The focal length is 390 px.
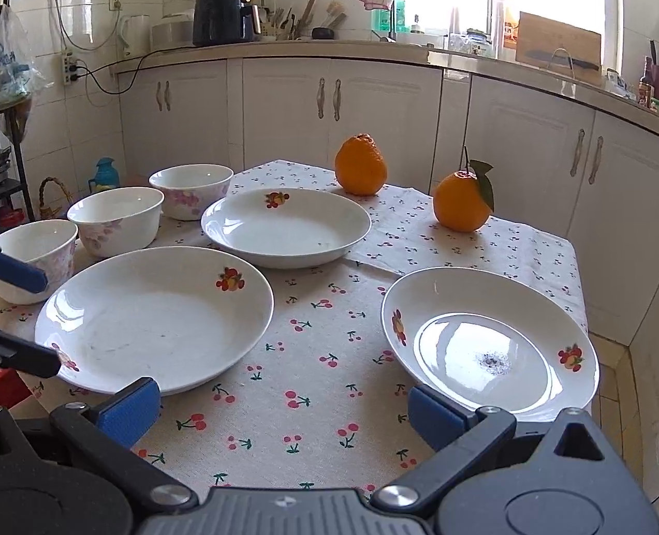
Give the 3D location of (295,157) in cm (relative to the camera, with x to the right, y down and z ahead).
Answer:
(-12.0, -40.6, 137.9)

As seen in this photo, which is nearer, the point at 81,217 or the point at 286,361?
the point at 286,361

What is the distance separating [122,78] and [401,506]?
2112 millimetres

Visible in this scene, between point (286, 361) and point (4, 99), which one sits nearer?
point (286, 361)

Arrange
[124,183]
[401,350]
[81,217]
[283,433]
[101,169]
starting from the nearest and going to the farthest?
[283,433], [401,350], [81,217], [101,169], [124,183]

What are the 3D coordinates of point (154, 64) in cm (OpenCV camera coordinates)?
(-76.7, -95.0, 145.6)

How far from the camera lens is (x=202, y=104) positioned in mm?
1466

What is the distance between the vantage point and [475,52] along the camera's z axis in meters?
1.25

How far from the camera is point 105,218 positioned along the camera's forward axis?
40.1 centimetres

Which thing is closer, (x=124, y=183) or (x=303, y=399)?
(x=303, y=399)

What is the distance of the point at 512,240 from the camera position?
0.51 m

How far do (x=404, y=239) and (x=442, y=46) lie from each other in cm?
127.7

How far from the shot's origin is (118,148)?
177.9 centimetres

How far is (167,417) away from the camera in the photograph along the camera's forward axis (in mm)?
206

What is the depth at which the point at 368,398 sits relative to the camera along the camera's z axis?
242mm

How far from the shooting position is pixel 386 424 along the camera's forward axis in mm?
225

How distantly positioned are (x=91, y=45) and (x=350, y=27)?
49.00 inches

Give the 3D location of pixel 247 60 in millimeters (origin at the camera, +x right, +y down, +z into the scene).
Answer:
(-287, -785, 1282)

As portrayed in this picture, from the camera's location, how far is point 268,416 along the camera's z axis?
0.22m

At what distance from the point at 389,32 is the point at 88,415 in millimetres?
1638

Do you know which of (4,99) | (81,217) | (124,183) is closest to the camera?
(81,217)

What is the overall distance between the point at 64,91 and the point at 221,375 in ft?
6.17

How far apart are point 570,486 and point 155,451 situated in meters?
0.20
